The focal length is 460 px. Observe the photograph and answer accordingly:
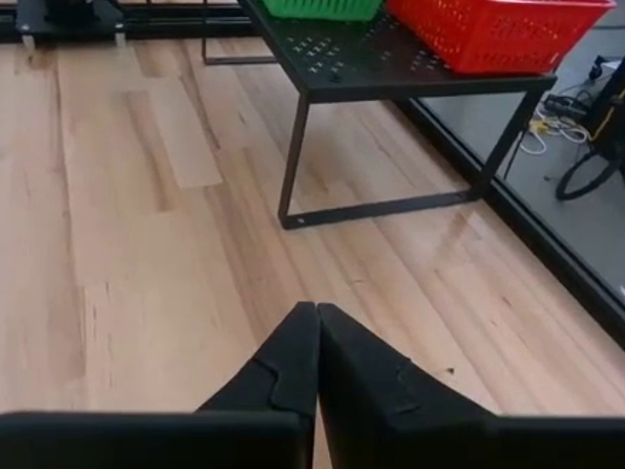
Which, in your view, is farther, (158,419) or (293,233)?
(293,233)

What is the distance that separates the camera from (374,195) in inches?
17.92

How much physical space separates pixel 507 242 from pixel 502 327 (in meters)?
0.104

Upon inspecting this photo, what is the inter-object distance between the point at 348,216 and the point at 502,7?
0.646 feet

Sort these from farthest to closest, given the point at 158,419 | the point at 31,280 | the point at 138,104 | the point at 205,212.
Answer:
the point at 138,104 → the point at 205,212 → the point at 31,280 → the point at 158,419

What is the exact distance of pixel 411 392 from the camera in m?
0.064

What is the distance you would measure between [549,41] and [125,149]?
14.43 inches

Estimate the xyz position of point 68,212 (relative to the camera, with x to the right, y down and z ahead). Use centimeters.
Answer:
(-20.2, -1.8, 36.6)

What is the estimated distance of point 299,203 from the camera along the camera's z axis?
1.396 ft

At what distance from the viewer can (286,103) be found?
54.7 cm

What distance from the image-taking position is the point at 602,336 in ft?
1.257

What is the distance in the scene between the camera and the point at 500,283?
0.402 meters

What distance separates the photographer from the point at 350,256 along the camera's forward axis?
1.284 ft

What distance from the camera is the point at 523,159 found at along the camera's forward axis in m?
2.234

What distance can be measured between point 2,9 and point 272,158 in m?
0.418

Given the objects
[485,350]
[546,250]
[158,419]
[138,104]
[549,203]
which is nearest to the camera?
[158,419]

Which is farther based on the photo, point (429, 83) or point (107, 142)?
point (107, 142)

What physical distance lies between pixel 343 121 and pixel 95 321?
13.99 inches

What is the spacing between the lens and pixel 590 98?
8.914 feet

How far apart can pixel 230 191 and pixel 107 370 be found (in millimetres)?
197

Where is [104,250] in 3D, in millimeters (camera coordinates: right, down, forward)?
(-161, 13, 345)

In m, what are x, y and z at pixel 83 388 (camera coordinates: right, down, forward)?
(-0.140, 0.094, 0.269)

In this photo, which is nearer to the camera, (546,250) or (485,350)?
(485,350)
